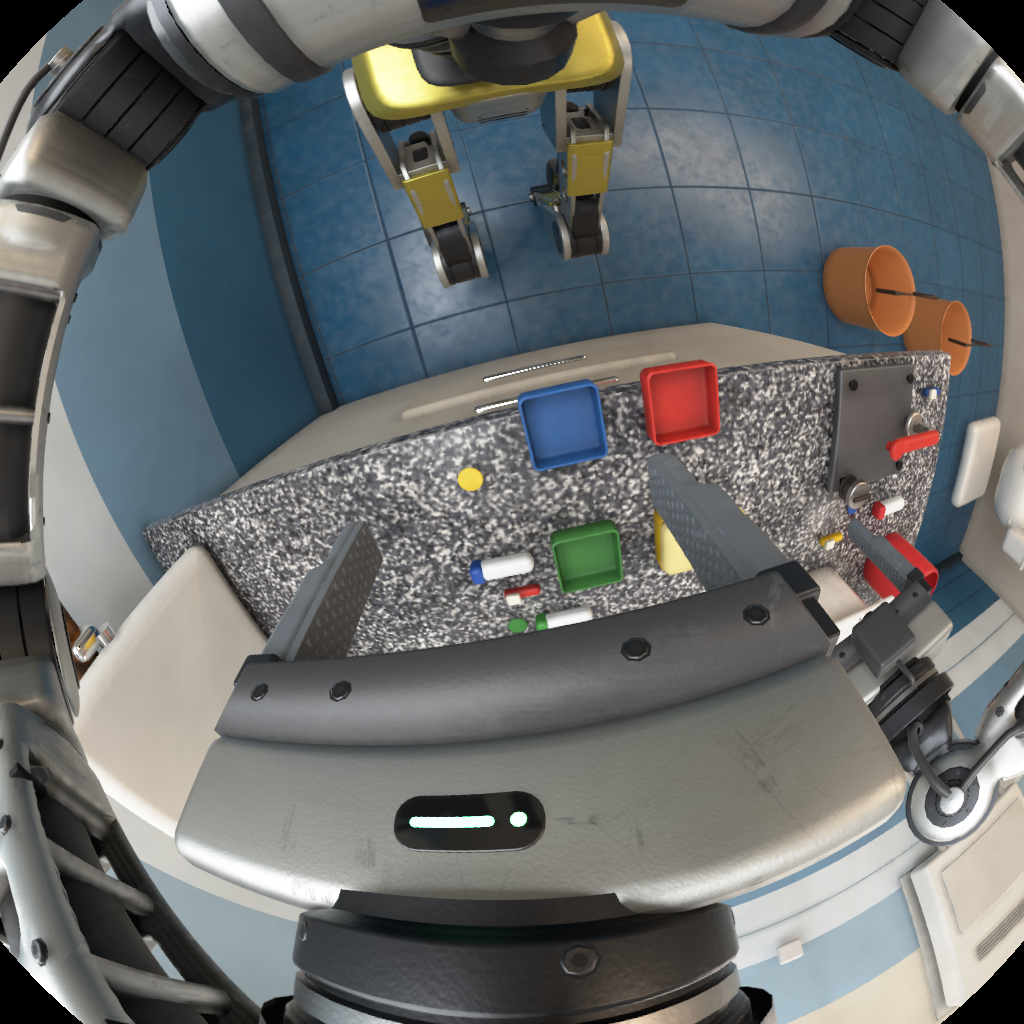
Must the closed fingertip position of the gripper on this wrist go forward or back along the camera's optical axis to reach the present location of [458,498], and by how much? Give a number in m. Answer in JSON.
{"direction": "forward", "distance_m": 0.304}

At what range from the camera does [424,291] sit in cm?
107.4

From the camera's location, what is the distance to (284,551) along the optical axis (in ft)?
1.61

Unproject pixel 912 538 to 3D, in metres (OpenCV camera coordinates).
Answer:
(0.793, 0.052, 0.514)

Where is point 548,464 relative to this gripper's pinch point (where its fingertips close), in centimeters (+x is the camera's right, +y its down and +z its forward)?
(4.0, -4.9, 26.3)

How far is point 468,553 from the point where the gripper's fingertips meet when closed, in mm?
350

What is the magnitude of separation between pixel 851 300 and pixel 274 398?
6.115 ft

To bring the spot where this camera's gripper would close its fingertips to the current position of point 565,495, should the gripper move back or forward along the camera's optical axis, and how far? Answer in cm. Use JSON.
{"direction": "forward", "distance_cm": 30.5}

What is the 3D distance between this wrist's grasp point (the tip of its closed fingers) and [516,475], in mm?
295

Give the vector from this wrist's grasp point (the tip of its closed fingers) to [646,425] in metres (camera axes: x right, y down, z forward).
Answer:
(0.147, -0.093, 0.258)

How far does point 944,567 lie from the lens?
1.68 m

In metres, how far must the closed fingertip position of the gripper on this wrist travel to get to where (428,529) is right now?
0.34

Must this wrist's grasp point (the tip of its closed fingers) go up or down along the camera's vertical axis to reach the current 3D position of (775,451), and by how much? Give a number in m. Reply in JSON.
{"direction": "up", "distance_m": 0.076}

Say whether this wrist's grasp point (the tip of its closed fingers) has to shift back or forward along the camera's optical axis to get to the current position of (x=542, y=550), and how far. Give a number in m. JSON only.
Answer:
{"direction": "forward", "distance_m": 0.342}

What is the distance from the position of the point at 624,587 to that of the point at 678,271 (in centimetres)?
106.9

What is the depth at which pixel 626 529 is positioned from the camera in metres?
0.48

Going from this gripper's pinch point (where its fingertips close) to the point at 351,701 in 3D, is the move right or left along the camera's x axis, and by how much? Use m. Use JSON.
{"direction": "left", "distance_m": 0.025}

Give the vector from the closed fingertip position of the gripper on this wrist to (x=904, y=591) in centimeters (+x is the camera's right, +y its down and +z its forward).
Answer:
(26.9, 5.5, 2.4)

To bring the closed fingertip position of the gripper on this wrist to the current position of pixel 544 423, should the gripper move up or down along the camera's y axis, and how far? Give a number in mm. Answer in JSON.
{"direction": "up", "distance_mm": 92}

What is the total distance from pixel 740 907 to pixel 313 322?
2.67m
